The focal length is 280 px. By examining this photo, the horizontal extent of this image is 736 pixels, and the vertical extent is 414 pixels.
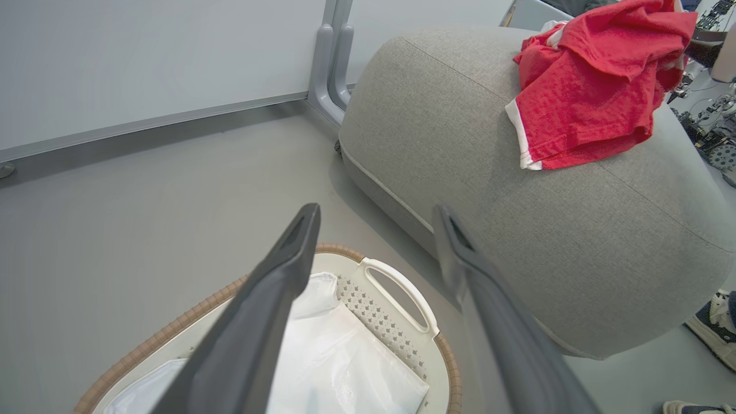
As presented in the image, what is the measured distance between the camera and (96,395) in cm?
18.5

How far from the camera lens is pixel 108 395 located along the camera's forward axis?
19.2cm

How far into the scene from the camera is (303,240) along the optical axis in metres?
0.086

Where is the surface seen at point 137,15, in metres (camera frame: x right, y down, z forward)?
(-0.319, -0.250, 0.367)

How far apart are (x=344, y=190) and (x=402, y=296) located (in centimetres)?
25.8

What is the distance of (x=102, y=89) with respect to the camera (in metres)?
0.392

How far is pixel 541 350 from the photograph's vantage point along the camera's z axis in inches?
2.18

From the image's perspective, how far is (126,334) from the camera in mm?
327

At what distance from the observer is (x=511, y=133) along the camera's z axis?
339 millimetres

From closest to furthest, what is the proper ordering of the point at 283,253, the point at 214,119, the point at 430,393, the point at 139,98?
the point at 283,253
the point at 430,393
the point at 139,98
the point at 214,119

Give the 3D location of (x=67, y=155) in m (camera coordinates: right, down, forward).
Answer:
(-0.523, -0.072, 0.458)

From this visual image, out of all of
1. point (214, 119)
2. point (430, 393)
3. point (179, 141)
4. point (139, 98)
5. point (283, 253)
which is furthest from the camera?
point (214, 119)

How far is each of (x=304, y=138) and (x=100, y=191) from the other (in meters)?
0.395

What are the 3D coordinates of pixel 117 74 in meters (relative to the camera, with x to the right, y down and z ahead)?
(-0.371, -0.180, 0.393)

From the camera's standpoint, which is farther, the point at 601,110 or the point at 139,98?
the point at 139,98

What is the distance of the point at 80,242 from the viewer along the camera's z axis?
1.233ft

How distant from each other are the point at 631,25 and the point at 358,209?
0.474 m

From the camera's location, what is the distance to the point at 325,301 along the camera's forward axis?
14.40 inches

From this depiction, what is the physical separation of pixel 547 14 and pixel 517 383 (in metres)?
2.808

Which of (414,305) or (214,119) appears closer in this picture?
(414,305)

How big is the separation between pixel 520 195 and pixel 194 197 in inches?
20.04

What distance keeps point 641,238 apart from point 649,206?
36mm

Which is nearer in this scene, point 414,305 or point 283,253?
point 283,253
